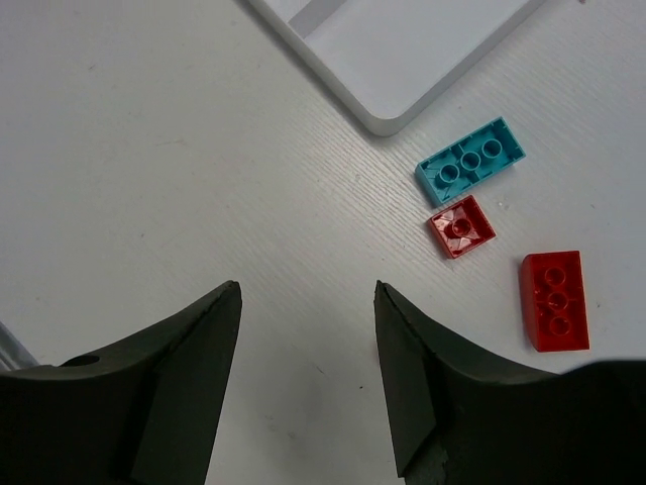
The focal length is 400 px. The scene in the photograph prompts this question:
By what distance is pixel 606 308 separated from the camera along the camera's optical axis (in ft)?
0.885

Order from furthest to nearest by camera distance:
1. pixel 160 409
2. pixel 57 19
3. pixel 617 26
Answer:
pixel 57 19
pixel 617 26
pixel 160 409

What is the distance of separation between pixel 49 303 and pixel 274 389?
19.4 centimetres

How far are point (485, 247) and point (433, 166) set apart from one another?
6.8cm

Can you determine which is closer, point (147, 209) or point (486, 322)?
point (486, 322)

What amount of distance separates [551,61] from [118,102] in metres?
0.330

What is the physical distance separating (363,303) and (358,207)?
0.070m

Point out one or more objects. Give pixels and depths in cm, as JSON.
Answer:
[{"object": "longer red lego", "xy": [553, 299], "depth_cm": 25.9}, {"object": "cyan lego", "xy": [471, 163], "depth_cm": 26.9}, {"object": "small red lego", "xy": [461, 225], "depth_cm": 27.0}]

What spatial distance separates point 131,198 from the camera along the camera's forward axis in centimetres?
31.0

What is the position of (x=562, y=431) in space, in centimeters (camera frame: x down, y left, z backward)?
(1.9, -2.5, -4.0)

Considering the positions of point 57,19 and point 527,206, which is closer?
point 527,206

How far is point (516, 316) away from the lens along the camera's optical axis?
276 millimetres

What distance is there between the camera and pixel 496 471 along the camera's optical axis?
0.055 meters

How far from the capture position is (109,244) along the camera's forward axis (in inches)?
12.24

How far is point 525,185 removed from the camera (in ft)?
0.914

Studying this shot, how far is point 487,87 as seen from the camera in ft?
0.932

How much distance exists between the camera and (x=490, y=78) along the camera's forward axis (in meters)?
0.284

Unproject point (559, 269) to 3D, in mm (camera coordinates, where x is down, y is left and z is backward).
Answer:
(13, -153, -254)
